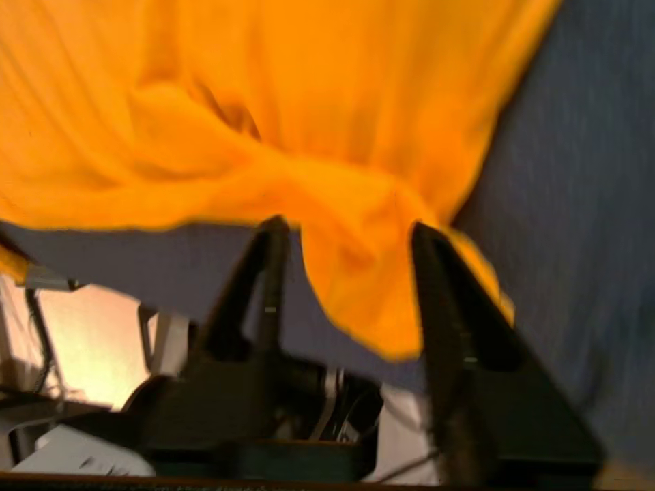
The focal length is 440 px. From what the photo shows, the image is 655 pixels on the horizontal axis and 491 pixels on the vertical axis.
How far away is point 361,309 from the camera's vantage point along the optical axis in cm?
17.1

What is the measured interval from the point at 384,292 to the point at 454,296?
0.062 metres

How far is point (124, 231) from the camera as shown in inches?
9.97

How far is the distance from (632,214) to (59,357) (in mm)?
1688

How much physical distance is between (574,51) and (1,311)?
1.809m

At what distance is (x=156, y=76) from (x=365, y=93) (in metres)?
0.096

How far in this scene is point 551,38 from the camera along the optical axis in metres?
0.144

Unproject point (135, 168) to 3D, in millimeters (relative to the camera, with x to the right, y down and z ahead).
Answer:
(-97, -39, 217)

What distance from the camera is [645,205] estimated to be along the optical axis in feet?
0.484

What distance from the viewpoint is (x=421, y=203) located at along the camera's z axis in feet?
0.512

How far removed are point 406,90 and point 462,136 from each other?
0.026 meters

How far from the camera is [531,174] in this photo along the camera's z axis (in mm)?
161

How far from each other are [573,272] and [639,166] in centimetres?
4.1

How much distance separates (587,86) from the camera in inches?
5.74

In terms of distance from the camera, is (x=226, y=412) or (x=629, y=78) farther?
(x=629, y=78)

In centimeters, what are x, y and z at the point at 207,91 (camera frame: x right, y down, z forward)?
(-5.1, -6.6, 18.6)

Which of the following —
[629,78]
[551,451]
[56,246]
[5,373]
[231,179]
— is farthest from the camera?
[5,373]

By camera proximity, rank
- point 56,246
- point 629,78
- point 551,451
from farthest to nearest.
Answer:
point 56,246
point 629,78
point 551,451

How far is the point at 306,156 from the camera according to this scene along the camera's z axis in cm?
18.2

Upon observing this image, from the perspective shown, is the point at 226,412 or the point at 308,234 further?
the point at 308,234

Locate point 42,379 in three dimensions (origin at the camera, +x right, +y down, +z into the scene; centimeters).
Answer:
(-101.2, 47.7, 150.5)

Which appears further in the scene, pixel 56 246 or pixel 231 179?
pixel 56 246

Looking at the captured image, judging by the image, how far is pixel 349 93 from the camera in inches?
6.47
